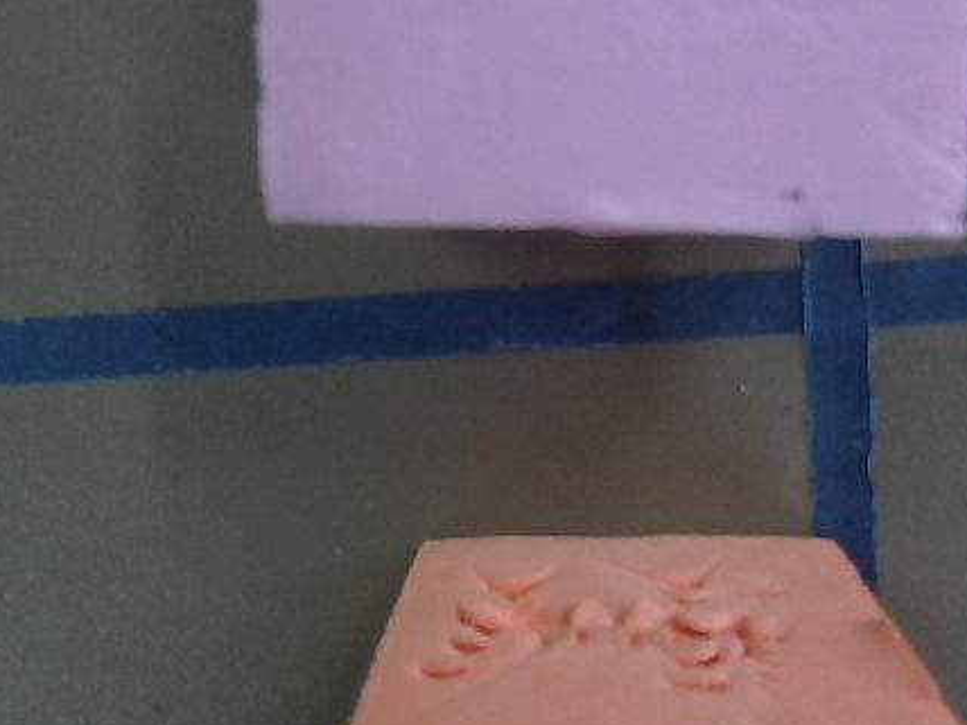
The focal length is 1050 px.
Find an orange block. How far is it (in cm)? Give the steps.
Location: (665, 680)
Endpoints: (367, 683), (934, 683)
Size in the image = 934 - 367 = 567 px
True size: about 6.1 cm
Distance = focal length * true size / size in the image = 1050 * 6.1 / 567 = 11.3 cm
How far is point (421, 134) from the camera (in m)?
0.09
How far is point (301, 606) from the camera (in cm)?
15.9
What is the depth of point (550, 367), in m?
0.15
